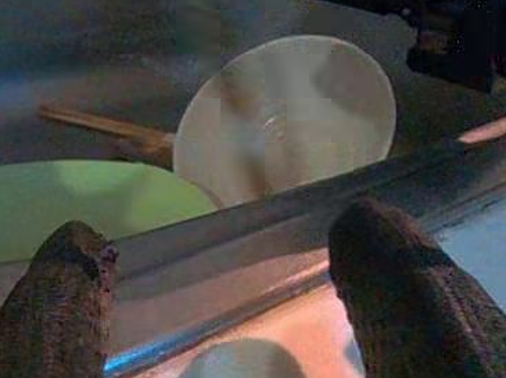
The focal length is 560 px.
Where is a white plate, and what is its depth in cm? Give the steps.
Position in the image: (287, 126)
Edge pixels: (173, 148), (389, 81)
Apparent span = √((389 − 173)² + (148 − 81)²) = 226 px
True span ≈ 15.8 cm
Depth = focal length × true span / apparent span = 560 × 15.8 / 226 = 39.2 cm
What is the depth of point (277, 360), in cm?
12.6
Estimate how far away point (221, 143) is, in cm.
42.5
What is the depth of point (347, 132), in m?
0.383
